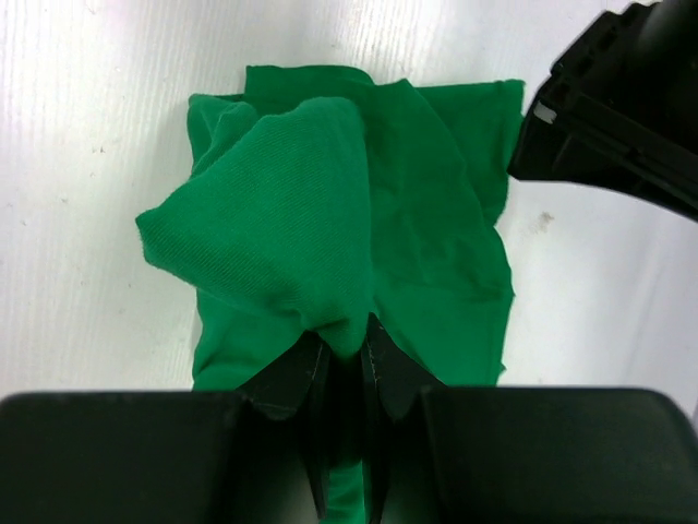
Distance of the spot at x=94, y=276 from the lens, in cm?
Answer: 25.3 cm
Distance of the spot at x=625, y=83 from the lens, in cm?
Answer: 17.6 cm
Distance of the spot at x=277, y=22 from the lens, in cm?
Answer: 25.7 cm
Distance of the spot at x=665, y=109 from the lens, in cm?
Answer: 16.6 cm
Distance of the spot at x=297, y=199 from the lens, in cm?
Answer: 11.1 cm
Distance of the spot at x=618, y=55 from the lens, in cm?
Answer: 18.1 cm
